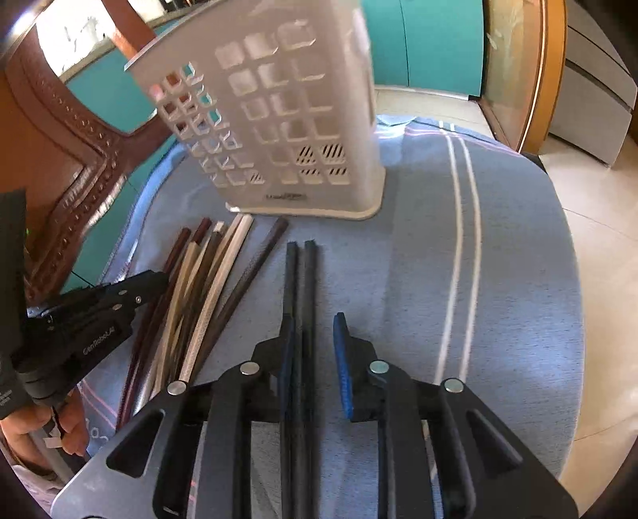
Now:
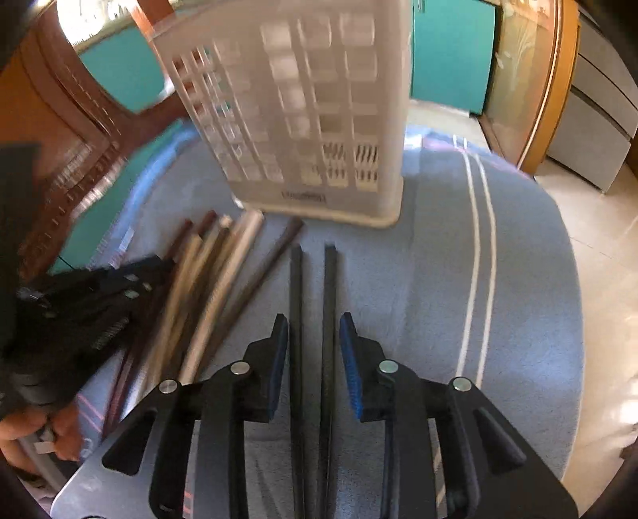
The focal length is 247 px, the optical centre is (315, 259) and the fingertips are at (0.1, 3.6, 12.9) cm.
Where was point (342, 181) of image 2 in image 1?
[317, 179]
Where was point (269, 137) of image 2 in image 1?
[244, 145]
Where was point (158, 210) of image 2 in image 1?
[158, 220]
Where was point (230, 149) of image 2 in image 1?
[213, 159]
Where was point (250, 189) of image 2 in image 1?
[237, 194]
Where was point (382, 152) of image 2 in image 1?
[346, 149]
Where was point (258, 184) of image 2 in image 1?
[244, 189]
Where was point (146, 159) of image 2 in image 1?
[145, 174]
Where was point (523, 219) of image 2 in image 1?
[511, 199]
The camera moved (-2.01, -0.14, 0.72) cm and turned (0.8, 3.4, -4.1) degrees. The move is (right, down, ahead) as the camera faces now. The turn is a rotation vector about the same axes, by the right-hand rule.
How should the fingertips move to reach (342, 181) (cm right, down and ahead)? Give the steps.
Match in image 1: (317, 179)
Lens distortion: small
Corrected for the turn = (317, 179) rotated by (-0.8, -3.4, 4.1) degrees = (308, 183)
Shift in x = 308 − 342 = -34 px
Pixels from centre = 308 − 315 = -7 px
Depth = (focal length × move right − pixels from centre × move ahead) / shift = (247 × (-2.01) − (-7) × 0.72) / (-34) = (-496.47 − (-5.04)) / (-34) = -491.43 / (-34) = 14.5 cm
Right of the camera ≈ 1.7 cm
Down from the camera ≈ -4.7 cm
Offset = (right, down, depth) − fingertips = (1.7, -4.7, 14.5) − (0.1, 3.6, 12.9) = (1.6, -8.3, 1.6) cm
Between the fingers? no
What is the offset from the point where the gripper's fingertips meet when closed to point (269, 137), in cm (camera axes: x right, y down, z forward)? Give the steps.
Match in image 1: (244, 145)
Lens distortion: too large to triangulate
Estimated depth ≈ 12.4 cm
Right of the camera ≈ -2.6 cm
Down from the camera ≈ -6.8 cm
Offset = (right, down, depth) − fingertips = (-2.6, -6.8, 12.4) − (0.1, 3.6, 12.9) = (-2.7, -10.4, -0.5) cm
Between the fingers? no
